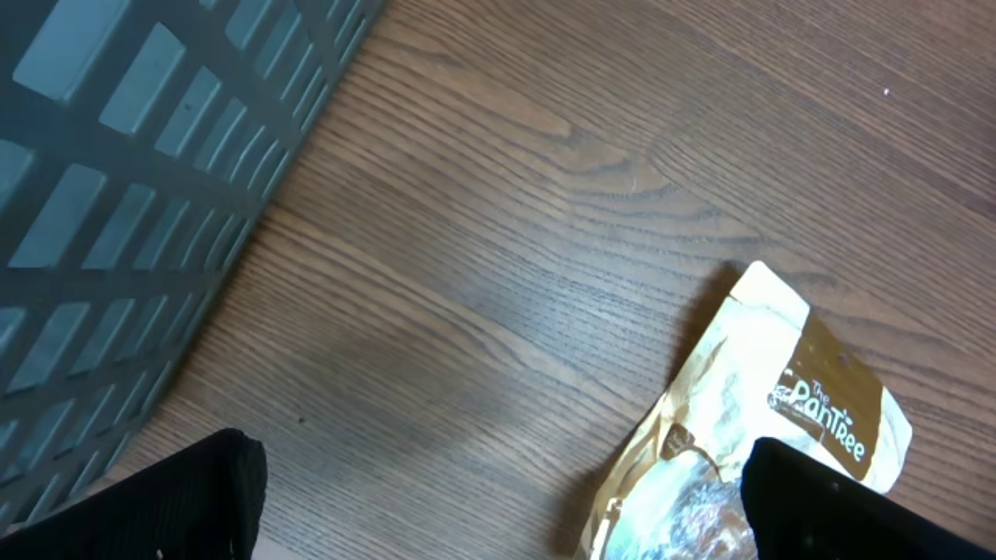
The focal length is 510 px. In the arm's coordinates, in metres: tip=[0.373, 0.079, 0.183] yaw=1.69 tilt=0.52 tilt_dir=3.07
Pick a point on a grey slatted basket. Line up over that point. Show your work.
Grey slatted basket: pixel (105, 255)
Where the gripper would land: (463, 358)
Error right in the picture: about -0.109 m
Error up in the picture: about 0.043 m
Picture right, in the arm's axes = (cos(yaw), sin(yaw)) = (cos(1.69), sin(1.69)) = (-0.119, 0.993)
Picture up, in the arm's axes = (-sin(yaw), cos(yaw)) = (-0.993, -0.119)
Move = error right * picture right + error up * picture up = -0.109 * (-0.119, 0.993) + 0.043 * (-0.993, -0.119) = (-0.030, -0.113) m
Target = tip + move = (0.373, 0.079) + (-0.030, -0.113) = (0.343, -0.034) m
Length of the move = sqrt((-0.030)^2 + (-0.113)^2) = 0.117 m
Already lined up (within 0.02 m)? 0.117 >= 0.02, so no
